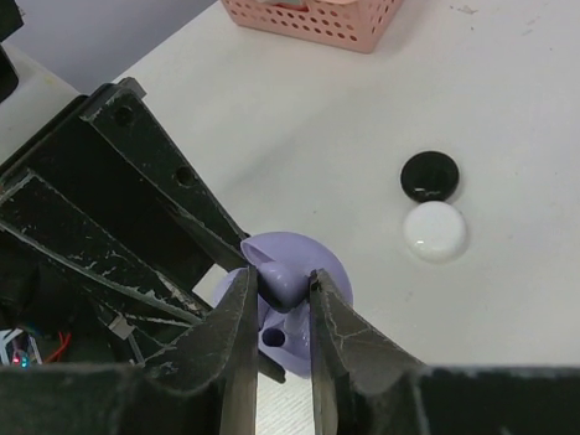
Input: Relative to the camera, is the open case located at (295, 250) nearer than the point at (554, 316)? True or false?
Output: true
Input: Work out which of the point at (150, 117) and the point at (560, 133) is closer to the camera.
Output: the point at (150, 117)
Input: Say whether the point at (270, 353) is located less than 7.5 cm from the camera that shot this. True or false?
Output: false
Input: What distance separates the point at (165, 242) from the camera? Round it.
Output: 22 cm
